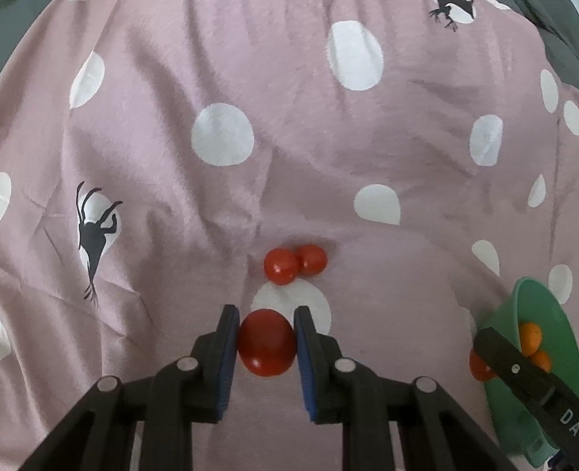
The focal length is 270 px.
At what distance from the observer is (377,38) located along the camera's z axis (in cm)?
20.6

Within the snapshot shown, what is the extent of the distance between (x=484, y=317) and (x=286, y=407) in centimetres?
24.7

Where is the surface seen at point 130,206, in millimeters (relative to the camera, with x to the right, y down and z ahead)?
(-138, -27, 205)

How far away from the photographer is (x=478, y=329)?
9.04 inches

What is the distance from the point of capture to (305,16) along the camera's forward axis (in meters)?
0.20

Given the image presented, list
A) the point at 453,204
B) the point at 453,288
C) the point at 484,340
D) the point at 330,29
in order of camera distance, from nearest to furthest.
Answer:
1. the point at 484,340
2. the point at 330,29
3. the point at 453,288
4. the point at 453,204

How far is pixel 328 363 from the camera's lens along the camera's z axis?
81 mm

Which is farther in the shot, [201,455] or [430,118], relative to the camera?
[430,118]

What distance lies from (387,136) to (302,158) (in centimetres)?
10.0

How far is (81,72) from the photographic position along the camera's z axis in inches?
7.55

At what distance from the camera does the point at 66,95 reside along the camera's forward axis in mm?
195

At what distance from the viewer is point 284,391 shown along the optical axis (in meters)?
0.17

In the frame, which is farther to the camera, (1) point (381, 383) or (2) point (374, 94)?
(2) point (374, 94)

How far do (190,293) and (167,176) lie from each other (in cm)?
10.4

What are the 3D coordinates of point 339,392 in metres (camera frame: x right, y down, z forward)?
(0.015, 0.046, 0.069)

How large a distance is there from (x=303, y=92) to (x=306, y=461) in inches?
12.63

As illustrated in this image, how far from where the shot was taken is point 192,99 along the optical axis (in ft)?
0.78

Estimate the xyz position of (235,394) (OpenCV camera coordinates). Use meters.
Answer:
(-0.036, 0.111, 0.162)

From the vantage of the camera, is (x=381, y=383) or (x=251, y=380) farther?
(x=251, y=380)

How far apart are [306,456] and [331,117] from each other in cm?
30.3

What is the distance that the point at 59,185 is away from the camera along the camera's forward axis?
0.20m

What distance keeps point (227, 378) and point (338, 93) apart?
0.862 feet

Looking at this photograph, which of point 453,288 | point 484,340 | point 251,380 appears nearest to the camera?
point 484,340
